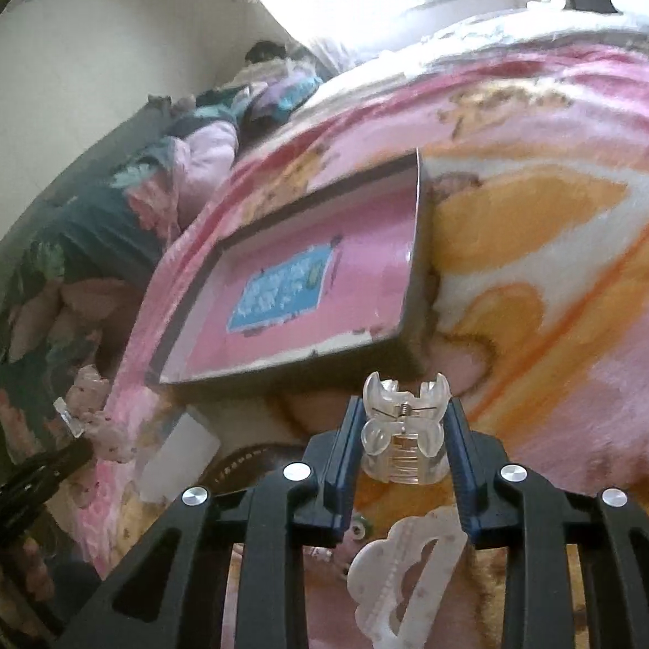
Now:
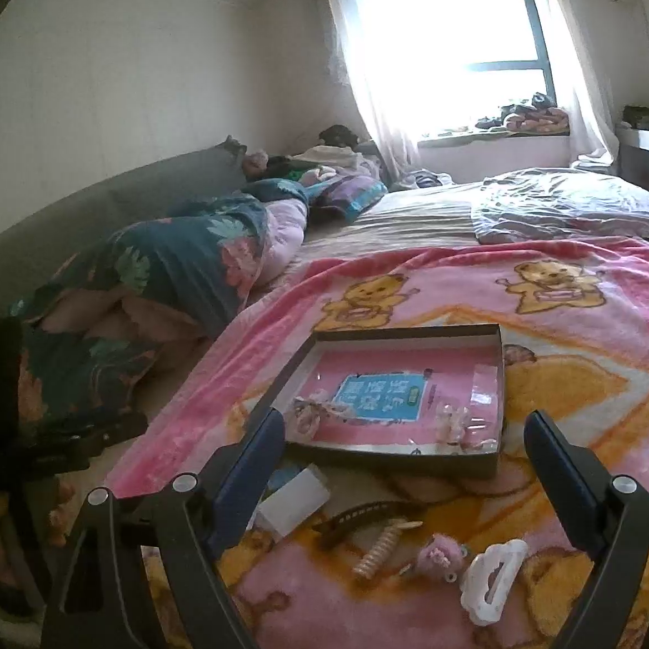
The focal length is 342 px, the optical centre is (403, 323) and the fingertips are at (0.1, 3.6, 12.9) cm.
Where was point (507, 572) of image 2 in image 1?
[426, 574]
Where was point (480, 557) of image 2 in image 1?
[377, 545]
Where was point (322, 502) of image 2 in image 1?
[213, 453]
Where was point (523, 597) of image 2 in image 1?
[475, 603]
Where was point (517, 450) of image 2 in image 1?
[458, 324]
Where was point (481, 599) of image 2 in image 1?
[383, 623]
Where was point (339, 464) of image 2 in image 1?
[227, 396]
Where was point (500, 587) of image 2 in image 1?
[413, 603]
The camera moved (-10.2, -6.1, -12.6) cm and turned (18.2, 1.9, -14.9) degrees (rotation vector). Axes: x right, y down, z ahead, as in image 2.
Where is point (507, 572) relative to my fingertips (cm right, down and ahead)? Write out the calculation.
Same point in image 1: (426, 574)
Lens distortion: too large to triangulate
Estimated depth ~ 19.8 cm
Right of the camera ~ 7.8 cm
Down from the camera ~ 18.8 cm
Offset = (right, down, depth) - fingertips = (7.8, 18.8, 19.8) - (0.1, 3.6, 12.9) = (7.7, 15.2, 6.9) cm
Would closing now pinch that exact spot? no
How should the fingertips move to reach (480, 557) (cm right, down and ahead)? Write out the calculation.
Same point in image 1: (377, 545)
Lens distortion: too large to triangulate
Estimated depth ~ 21.2 cm
Right of the camera ~ 5.9 cm
Down from the camera ~ 18.0 cm
Offset = (right, down, depth) - fingertips = (5.9, 18.0, 21.2) - (0.1, 3.6, 12.9) = (5.8, 14.4, 8.3) cm
Would closing now pinch that exact spot? no
